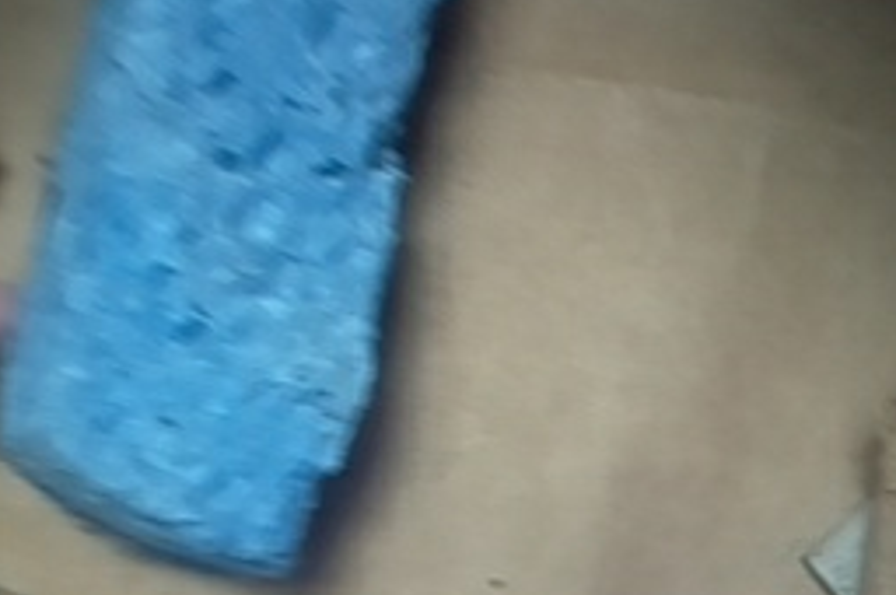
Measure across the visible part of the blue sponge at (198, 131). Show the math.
True size ≈ 2.8 cm
Opposite edges: (70, 100), (403, 182)
Apparent size = √((403 - 70)² + (182 - 100)²) = 343 px
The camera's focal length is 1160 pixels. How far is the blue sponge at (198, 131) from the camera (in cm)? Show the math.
Distance from the camera = focal length · true size / apparent size = 1160 · 2.8 / 343 = 9.5 cm
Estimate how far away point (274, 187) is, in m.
0.095
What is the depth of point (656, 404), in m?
0.112
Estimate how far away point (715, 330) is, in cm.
11.4
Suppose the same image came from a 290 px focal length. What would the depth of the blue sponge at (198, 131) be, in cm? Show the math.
Distance from the camera = focal length · true size / apparent size = 290 · 2.8 / 343 = 2.4 cm
